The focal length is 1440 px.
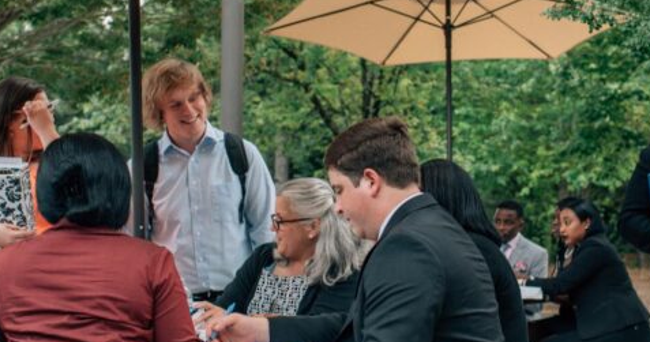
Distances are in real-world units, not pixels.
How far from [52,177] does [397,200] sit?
3.31 ft

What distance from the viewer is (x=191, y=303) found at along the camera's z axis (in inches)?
240

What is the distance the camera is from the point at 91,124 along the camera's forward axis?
30827 millimetres

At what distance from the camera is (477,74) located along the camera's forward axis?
25176 millimetres

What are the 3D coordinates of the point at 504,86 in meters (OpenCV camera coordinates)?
(3.16, -1.48, 25.14)

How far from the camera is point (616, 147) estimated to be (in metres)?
23.0

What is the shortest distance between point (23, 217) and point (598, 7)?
4.54 m

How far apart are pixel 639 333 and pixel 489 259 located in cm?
444

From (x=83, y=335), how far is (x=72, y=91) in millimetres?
15118

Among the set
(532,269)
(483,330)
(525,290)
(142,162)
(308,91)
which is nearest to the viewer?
(483,330)

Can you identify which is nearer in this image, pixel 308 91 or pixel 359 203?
pixel 359 203

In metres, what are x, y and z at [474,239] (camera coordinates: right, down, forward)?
(0.51, 0.23, 4.94)

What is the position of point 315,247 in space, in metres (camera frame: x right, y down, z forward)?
(-0.04, 0.31, 5.89)

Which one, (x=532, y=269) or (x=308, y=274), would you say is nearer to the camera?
(x=308, y=274)

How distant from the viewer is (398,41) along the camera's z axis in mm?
11115

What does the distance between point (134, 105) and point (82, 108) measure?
63.9 ft

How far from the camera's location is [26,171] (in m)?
5.49

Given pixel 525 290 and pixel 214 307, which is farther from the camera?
pixel 525 290

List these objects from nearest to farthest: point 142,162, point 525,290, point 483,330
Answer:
point 483,330 → point 142,162 → point 525,290

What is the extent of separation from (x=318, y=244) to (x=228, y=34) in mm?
3635

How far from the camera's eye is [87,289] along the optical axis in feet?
13.4

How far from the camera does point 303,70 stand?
23184 millimetres

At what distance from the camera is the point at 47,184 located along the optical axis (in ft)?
13.8
